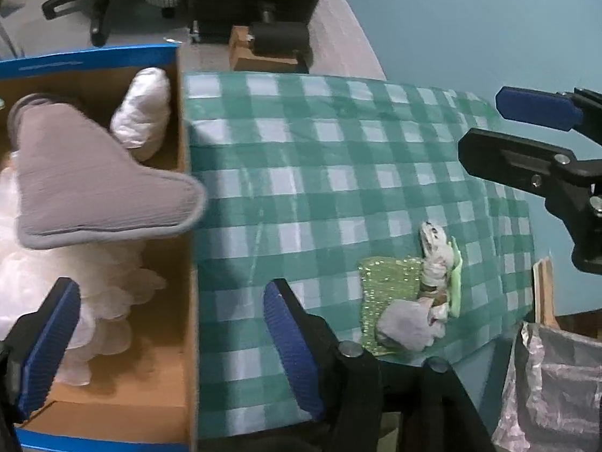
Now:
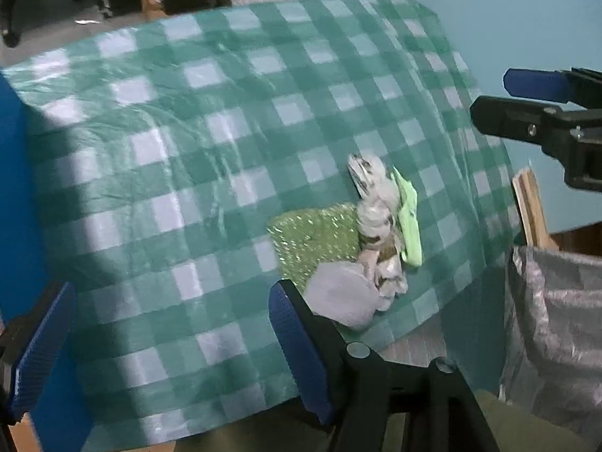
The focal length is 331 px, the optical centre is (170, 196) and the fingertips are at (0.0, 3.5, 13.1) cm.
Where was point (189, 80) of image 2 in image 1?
[318, 133]
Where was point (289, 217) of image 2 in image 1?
[375, 260]
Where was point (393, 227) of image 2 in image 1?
[446, 282]
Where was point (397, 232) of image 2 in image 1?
[448, 287]
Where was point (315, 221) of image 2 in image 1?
[392, 268]
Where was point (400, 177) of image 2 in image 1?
[455, 245]
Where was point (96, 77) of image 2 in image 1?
[244, 110]
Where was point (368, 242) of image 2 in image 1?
[426, 291]
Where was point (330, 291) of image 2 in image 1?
[397, 322]
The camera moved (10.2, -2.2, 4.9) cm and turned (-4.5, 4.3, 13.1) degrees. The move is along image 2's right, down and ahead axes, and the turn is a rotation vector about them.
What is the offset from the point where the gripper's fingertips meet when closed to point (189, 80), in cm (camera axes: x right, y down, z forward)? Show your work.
Match in image 1: (318, 133)
Lens distortion: too large to triangulate
Estimated depth ≈ 30.4 cm
Right of the camera ≈ 1.9 cm
Down from the camera ≈ -11.1 cm
Offset = (right, down, depth) − fingertips = (1.9, -11.1, 30.4) − (0.0, 3.5, 13.1) = (1.9, -14.6, 17.3) cm
Would closing now pinch that exact spot? no
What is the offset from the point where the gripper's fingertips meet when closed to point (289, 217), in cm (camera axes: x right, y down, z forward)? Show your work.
Match in image 1: (375, 260)
Lens distortion: too large to triangulate
Estimated depth ≈ 26.8 cm
Right of the camera ≈ 10.1 cm
Down from the camera ≈ 1.8 cm
Offset = (right, down, depth) − fingertips = (10.1, 1.8, 26.8) − (0.0, 3.5, 13.1) = (10.1, -1.7, 13.7) cm
Would closing now pinch that exact spot? no
